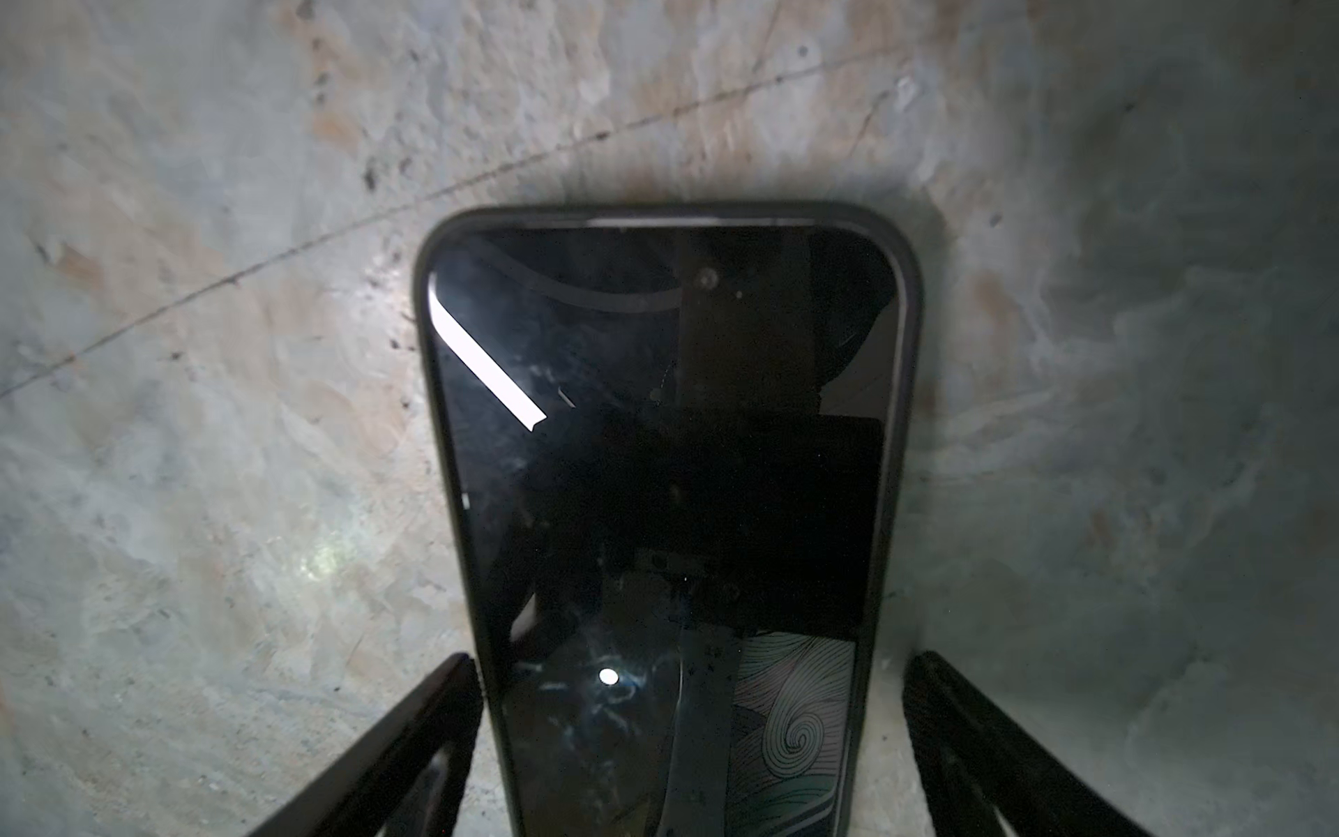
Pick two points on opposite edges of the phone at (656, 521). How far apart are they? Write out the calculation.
Actual span ≈ 7.8 cm
Edge pixels: (454, 524), (892, 518)
Span in the image = sqrt((892 - 454)^2 + (524 - 518)^2) = 438 px
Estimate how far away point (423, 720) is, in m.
0.07
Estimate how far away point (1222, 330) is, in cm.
7.3
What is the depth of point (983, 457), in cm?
8.2
